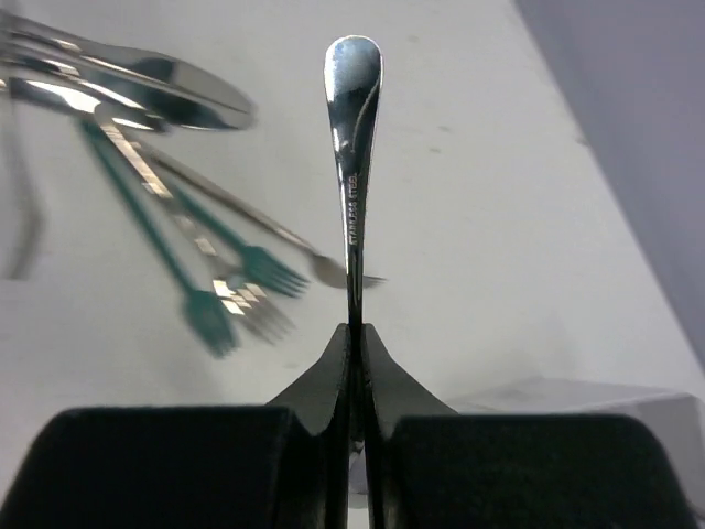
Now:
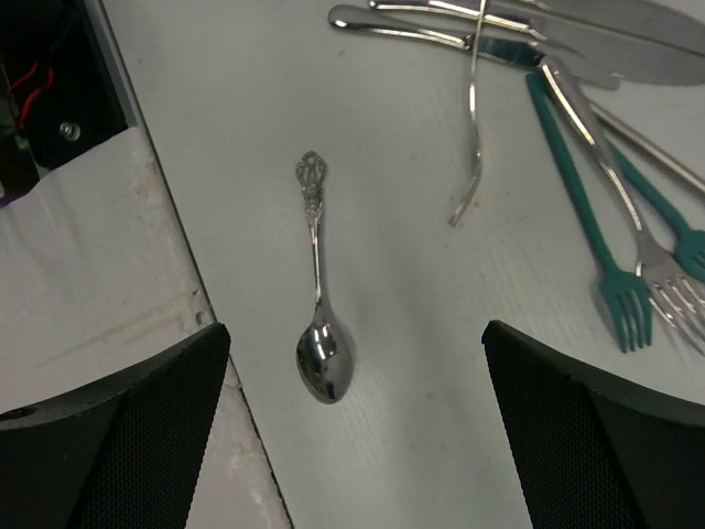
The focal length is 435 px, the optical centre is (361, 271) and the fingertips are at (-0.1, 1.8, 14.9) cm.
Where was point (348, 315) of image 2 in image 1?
out of view
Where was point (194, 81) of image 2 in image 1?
out of view
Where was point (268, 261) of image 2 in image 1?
out of view
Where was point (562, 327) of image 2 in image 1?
[158, 352]
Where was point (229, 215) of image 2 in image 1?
out of view
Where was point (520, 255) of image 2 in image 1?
[102, 295]
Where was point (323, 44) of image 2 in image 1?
out of view
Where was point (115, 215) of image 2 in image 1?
out of view
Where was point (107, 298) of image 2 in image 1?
out of view
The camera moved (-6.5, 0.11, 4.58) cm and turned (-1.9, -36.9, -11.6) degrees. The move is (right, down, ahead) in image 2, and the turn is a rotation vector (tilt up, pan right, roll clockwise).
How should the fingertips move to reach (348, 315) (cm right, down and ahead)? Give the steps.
In image 1: out of view, so can't triangulate
Estimated depth ≈ 27.8 cm
Right of the camera = (x − centre x) × depth / focal length = (348 − 361) × 27.8 / 435 = -0.8 cm
Down from the camera = (y − centre y) × depth / focal length = (315 − 271) × 27.8 / 435 = 2.8 cm
From the fingertips = (right, down, depth) − fingertips = (-0.8, 2.8, 27.8) − (-0.1, 1.8, 14.9) = (-0.7, 1.0, 12.9) cm
Would closing now pinch that exact spot? no
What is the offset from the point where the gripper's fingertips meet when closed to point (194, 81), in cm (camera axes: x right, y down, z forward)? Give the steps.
In image 1: out of view, so can't triangulate
Estimated depth ≈ 30.3 cm
Right of the camera ≈ -11.8 cm
Down from the camera ≈ -13.4 cm
From the fingertips = (right, down, depth) − fingertips = (-11.8, -13.4, 30.3) − (-0.1, 1.8, 14.9) = (-11.7, -15.2, 15.4) cm
Would closing now pinch that exact spot? no
